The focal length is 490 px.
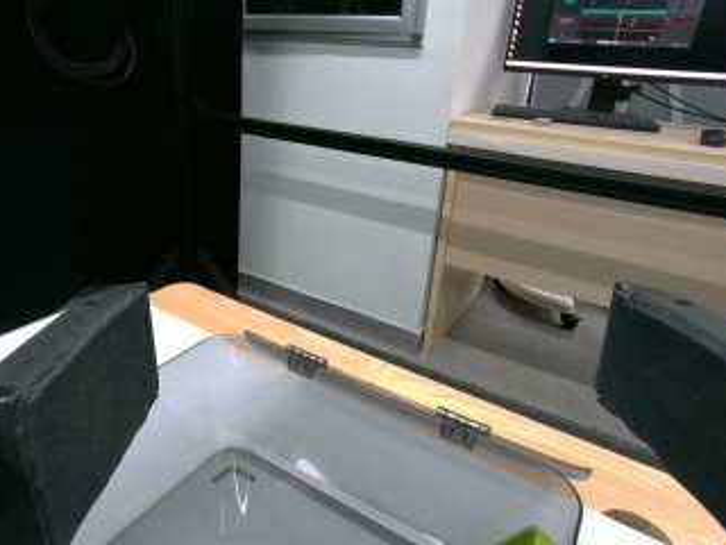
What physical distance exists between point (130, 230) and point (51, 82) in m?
0.46

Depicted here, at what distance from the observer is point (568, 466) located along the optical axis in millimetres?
250

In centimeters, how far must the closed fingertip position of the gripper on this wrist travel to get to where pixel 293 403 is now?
23.0

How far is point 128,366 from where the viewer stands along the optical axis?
0.267ft

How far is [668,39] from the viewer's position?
1.36 meters

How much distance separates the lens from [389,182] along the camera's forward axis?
4.793 feet

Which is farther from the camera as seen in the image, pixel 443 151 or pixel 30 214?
pixel 30 214

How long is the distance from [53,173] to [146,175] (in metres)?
0.27

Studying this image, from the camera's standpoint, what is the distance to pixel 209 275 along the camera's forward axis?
159.5cm

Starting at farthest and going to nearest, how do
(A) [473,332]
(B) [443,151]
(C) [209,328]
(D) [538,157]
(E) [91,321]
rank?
(A) [473,332], (D) [538,157], (B) [443,151], (C) [209,328], (E) [91,321]

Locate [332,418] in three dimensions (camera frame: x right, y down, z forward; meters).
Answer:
(-0.020, 0.093, 0.313)

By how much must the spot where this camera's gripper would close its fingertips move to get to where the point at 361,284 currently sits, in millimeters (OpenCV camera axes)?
(-9, 33, 1519)

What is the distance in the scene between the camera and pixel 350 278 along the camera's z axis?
1647mm

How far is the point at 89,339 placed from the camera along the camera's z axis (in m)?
0.07

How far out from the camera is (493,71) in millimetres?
1507

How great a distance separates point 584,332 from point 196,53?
5.225ft

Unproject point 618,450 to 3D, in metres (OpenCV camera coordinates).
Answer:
(0.653, 0.458, 1.300)

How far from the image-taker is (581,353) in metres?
1.71

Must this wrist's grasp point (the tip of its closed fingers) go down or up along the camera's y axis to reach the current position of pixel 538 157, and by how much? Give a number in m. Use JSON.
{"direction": "up", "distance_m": 0.286}

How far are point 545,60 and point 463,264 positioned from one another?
0.67 metres

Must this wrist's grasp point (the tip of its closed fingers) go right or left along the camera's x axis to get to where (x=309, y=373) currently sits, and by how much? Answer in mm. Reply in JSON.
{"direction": "left", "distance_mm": 36}

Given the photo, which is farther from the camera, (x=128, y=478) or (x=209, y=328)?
(x=209, y=328)

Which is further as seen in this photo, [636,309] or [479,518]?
[479,518]

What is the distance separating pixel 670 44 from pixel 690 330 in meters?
1.62

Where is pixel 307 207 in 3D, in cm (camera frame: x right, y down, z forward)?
(-18.9, -21.6, 164.1)

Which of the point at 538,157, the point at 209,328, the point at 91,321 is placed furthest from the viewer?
the point at 538,157

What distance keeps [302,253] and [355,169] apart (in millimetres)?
373
